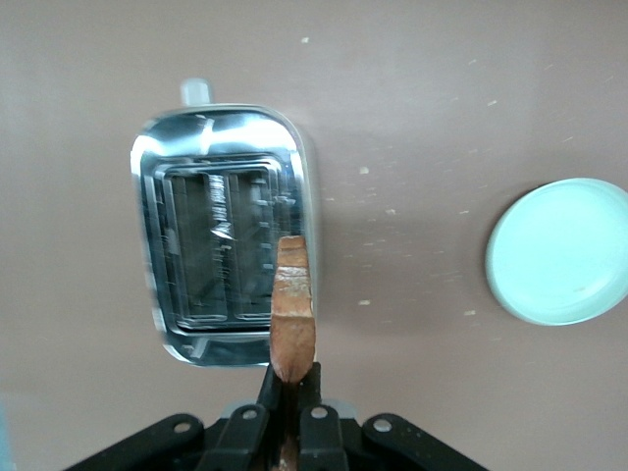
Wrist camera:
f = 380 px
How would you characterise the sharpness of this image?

Somewhat soft and blurry

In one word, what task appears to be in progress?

Toasting

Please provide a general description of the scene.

A black gripper holds a brown, bread-like piece above a shiny metallic toaster with two slots. A round, pale turquoise plate rests to the right on a plain beige-grey surface. Small pale flecks are scattered across the surface between them.

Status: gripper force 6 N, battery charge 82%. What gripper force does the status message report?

6 N

Need to know the nearer one: the toaster seen at 221,236 or the point at 288,392.

the point at 288,392

